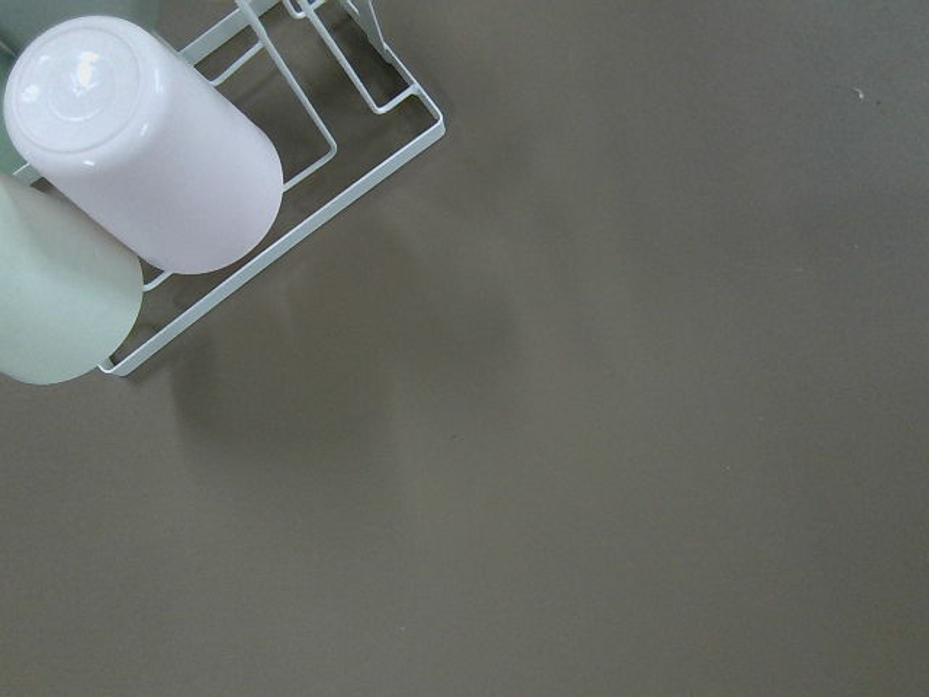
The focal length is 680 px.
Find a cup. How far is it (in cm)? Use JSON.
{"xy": [111, 115], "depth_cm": 21.1}
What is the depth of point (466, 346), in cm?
35.9
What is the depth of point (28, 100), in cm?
21.2
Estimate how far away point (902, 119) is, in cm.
36.1
